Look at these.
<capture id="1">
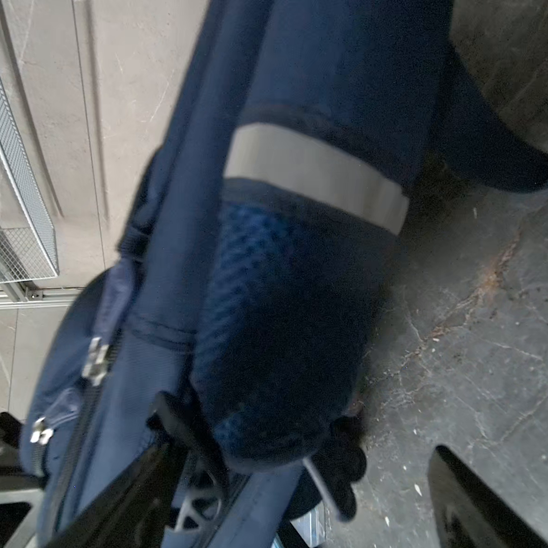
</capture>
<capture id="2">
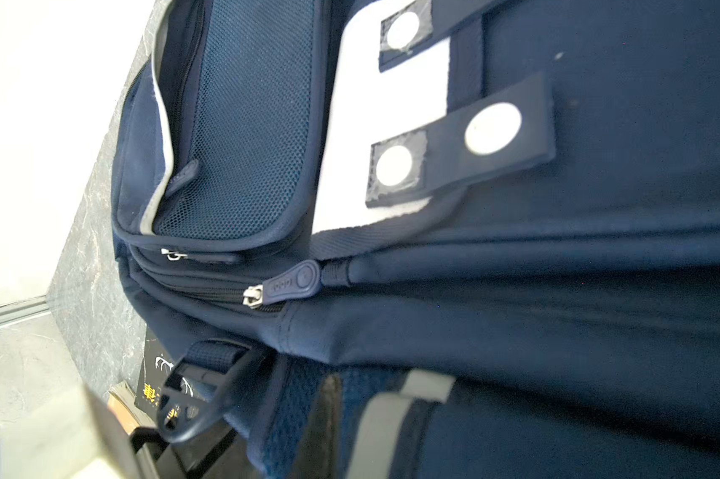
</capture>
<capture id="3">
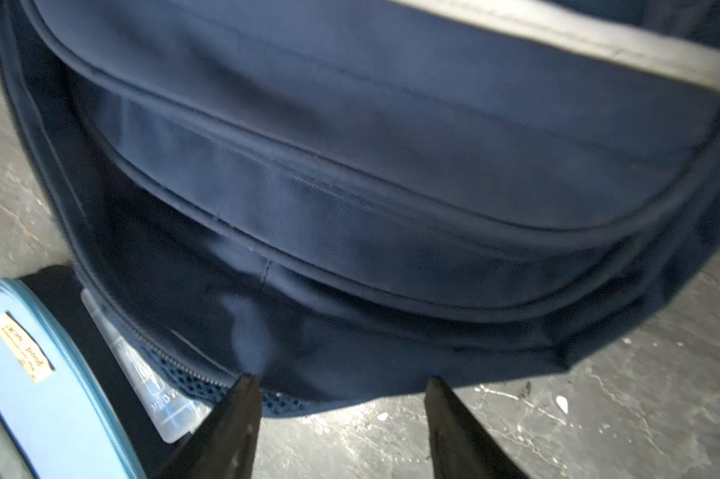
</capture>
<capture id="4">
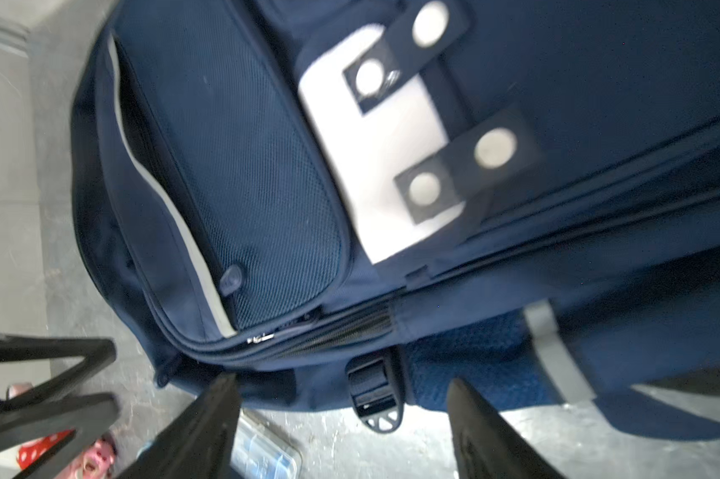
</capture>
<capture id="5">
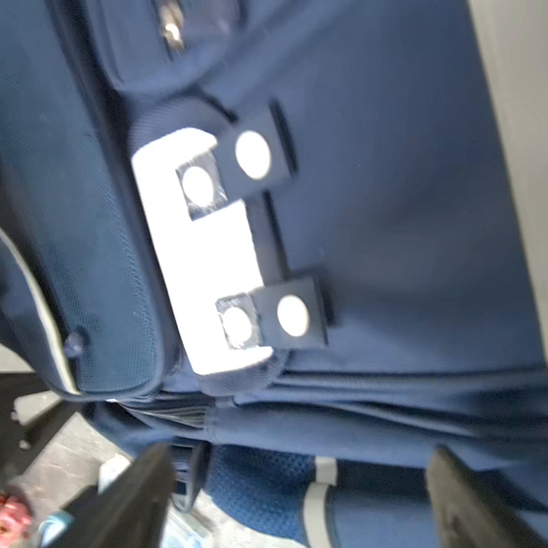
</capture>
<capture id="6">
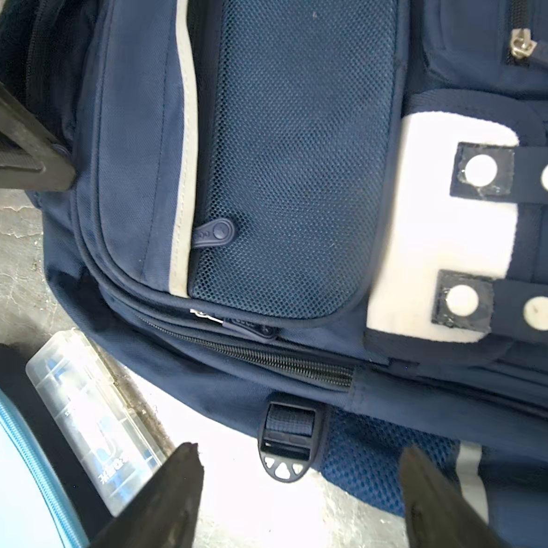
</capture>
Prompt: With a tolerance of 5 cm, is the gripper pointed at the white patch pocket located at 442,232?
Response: No.

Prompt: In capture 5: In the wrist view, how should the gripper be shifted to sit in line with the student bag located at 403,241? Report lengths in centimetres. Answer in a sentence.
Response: For a straight-on approach to the student bag located at 403,241, shift the end effector 3.7 cm right and 4.9 cm up.

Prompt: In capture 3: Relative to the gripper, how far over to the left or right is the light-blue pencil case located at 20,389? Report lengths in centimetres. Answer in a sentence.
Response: The horizontal offset in the image from the tool tip to the light-blue pencil case located at 20,389 is 23.1 cm left.

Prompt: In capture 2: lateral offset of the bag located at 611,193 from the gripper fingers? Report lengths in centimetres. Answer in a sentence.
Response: The lateral offset of the bag located at 611,193 from the gripper fingertips is 7.2 cm right.

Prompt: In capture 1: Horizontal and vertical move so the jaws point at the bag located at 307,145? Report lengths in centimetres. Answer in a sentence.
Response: Depth aside, aligning with the bag located at 307,145 needs a move of 0.3 cm right and 8.0 cm up.

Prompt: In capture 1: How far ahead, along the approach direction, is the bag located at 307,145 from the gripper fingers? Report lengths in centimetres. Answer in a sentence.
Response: Only counting the approach direction, the bag located at 307,145 is forward of the fingertip plane by 2.9 cm.

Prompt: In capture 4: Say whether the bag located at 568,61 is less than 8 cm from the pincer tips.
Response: No.

